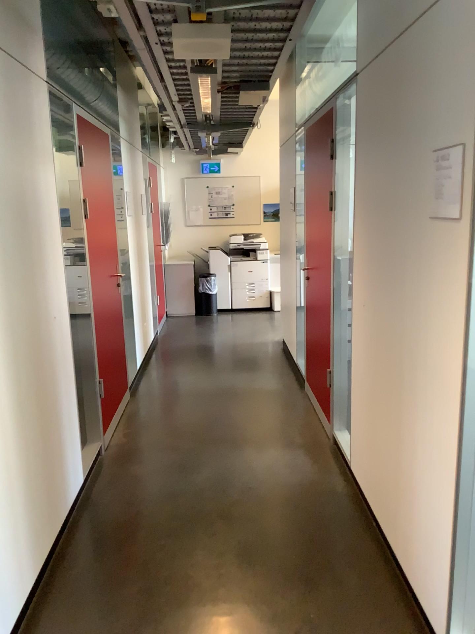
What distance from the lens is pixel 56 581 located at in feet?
7.31

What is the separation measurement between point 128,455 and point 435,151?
8.51 feet

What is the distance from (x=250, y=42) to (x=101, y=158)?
1.45 meters

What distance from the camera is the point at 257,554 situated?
2.37 m

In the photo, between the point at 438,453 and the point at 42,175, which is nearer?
the point at 438,453

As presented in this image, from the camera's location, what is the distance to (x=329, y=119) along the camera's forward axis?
3.15 m

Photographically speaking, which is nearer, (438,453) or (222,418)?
(438,453)

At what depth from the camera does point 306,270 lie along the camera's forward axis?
386 centimetres

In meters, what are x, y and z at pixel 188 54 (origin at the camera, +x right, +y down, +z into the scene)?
(-0.23, -1.22, 2.50)

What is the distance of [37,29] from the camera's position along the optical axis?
7.89ft

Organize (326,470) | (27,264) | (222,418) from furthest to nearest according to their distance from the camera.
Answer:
(222,418), (326,470), (27,264)

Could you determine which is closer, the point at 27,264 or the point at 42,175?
the point at 27,264

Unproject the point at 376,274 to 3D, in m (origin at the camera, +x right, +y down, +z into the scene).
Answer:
(0.62, -0.16, 2.35)

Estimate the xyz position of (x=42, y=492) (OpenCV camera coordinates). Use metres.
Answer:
(-0.83, 0.78, 2.24)

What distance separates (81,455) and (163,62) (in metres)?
2.36

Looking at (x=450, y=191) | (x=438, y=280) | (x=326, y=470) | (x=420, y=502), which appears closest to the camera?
(x=450, y=191)

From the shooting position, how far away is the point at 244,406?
4.13 meters

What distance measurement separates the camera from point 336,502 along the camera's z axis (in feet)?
9.06

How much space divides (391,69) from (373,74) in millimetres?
243

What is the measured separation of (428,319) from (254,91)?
7.26ft

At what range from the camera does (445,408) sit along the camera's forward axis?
165cm

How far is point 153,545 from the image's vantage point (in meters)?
2.46

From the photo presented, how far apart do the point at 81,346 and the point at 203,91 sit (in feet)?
5.54
